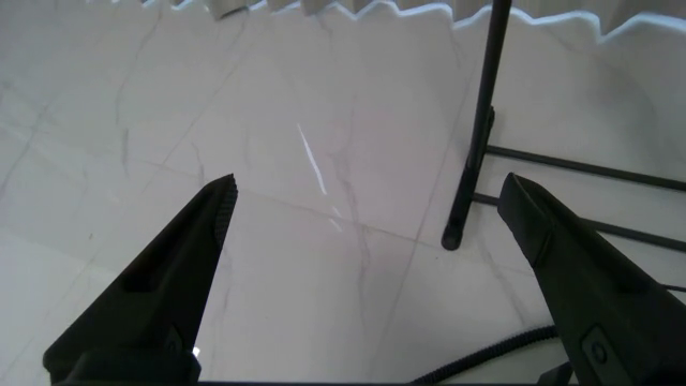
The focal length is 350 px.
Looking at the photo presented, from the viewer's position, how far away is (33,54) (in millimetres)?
1477

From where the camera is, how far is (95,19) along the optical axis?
1.527 metres

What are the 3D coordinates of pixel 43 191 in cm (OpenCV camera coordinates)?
(-92.7, -1.2, 106.6)

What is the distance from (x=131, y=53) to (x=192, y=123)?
54.9 cm

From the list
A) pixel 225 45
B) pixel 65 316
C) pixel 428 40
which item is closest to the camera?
pixel 65 316

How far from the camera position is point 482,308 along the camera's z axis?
2.255 feet

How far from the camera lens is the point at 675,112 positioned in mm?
810

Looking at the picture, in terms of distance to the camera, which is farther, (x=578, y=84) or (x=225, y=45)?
(x=225, y=45)

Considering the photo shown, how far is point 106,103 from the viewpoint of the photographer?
1.224 meters

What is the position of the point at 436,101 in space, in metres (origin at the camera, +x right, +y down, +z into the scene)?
(0.264, -0.260, 0.961)

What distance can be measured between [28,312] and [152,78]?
32.32 inches

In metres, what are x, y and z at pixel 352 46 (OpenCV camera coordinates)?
(0.035, -0.486, 1.132)

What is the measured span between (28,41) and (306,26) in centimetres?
131.7

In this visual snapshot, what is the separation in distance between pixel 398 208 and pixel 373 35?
0.636 metres

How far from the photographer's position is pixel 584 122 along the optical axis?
33.18 inches

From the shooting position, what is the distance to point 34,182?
1090 millimetres

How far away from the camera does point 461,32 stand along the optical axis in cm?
106.9

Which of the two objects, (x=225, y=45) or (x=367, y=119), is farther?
(x=225, y=45)

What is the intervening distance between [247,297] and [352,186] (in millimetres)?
364

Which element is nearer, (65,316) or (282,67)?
(65,316)

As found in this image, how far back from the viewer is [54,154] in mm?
1140

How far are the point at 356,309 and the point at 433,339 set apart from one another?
16.4 cm

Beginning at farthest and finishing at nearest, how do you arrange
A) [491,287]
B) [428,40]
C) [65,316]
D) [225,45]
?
[225,45] > [428,40] > [65,316] > [491,287]
